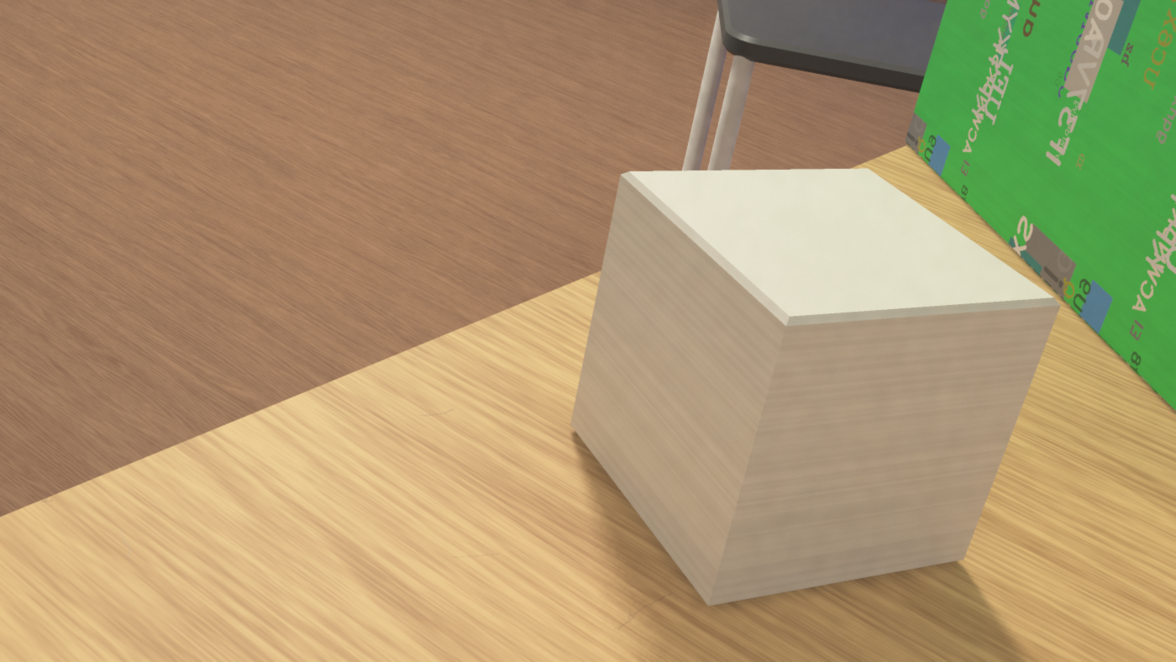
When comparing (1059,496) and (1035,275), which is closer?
(1059,496)

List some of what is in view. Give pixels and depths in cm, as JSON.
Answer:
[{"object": "cube", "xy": [801, 375], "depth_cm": 19.5}]

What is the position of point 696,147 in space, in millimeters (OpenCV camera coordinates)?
(174, -294, 2190)

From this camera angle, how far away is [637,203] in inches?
8.78

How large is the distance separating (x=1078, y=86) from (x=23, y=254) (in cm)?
174.8

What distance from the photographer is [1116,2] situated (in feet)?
1.087

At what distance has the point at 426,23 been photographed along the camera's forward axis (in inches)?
122.75

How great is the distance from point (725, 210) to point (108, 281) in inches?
68.48

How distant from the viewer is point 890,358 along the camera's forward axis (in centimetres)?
20.1

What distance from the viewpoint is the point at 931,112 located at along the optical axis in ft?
1.376

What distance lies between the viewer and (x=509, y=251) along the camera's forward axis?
212.8 centimetres

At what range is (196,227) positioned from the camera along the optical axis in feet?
6.599

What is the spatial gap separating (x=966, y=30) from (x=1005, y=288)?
213 mm

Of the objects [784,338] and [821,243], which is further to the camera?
[821,243]

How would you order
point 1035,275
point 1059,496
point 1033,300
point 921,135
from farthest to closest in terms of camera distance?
point 921,135, point 1035,275, point 1059,496, point 1033,300

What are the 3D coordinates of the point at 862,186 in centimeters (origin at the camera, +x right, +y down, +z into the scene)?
(4.8, -2.5, 24.0)

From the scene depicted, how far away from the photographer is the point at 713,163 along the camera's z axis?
1.803 m

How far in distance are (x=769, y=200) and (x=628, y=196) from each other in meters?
0.023
